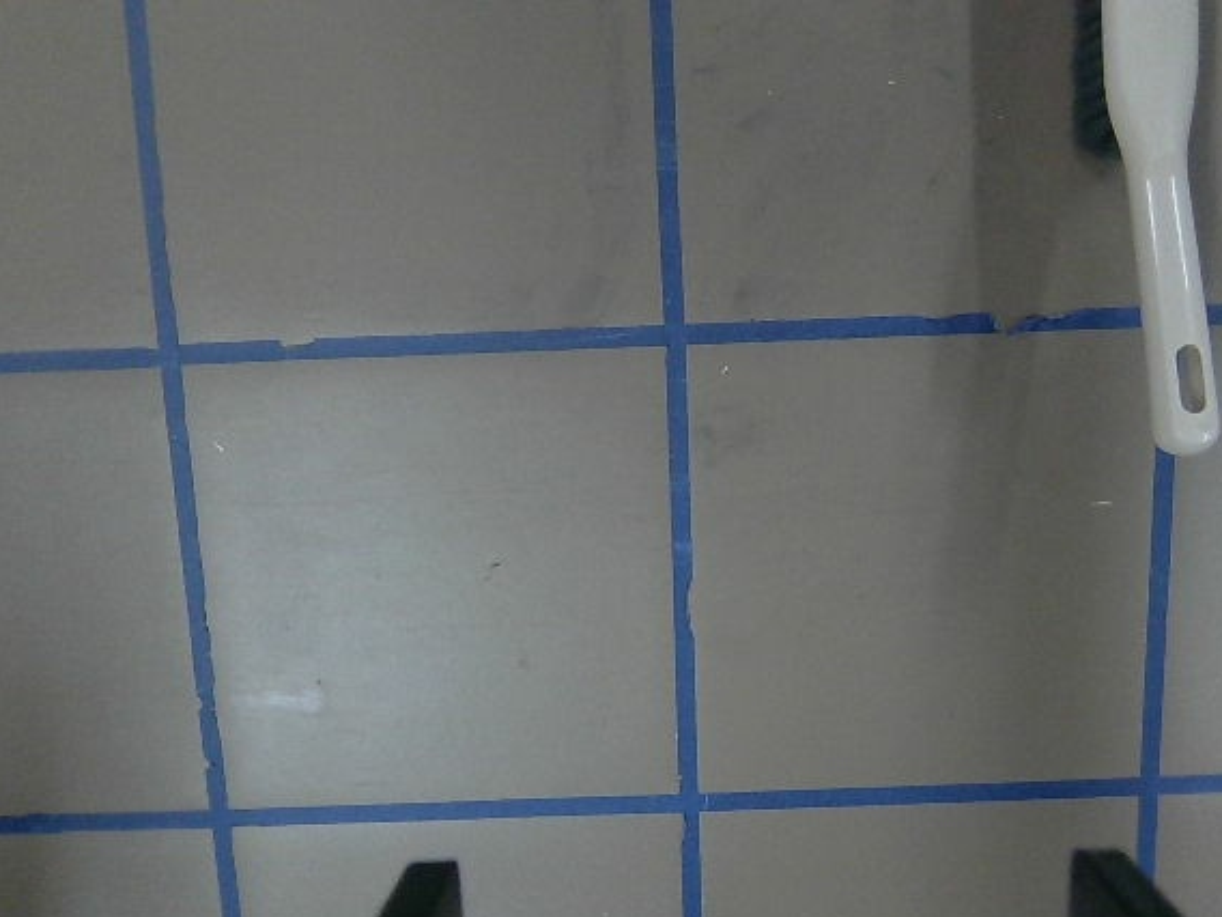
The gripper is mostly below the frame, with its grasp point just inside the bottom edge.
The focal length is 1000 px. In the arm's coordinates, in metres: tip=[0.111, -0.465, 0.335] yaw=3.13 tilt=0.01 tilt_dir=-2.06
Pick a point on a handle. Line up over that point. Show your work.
Handle: at (1186, 420)
Where the gripper would land: (712, 572)
Offset right in the picture ≈ 0.188 m
Offset up in the picture ≈ 0.070 m
Picture right, in the arm's axes = (cos(yaw), sin(yaw)) = (cos(3.13), sin(3.13)) = (-1.000, 0.012)
Picture up, in the arm's axes = (-sin(yaw), cos(yaw)) = (-0.012, -1.000)
Move = offset right · picture right + offset up · picture up = 0.188 · (-1.000, 0.012) + 0.070 · (-0.012, -1.000) = (-0.189, -0.068) m
Target = tip + move = (0.111, -0.465) + (-0.189, -0.068) = (-0.078, -0.533) m
Distance to move = √((-0.189)² + (-0.068)²) = 0.201 m
Lined up before the move (within 0.02 m)? 0.201 ≥ 0.02, so no
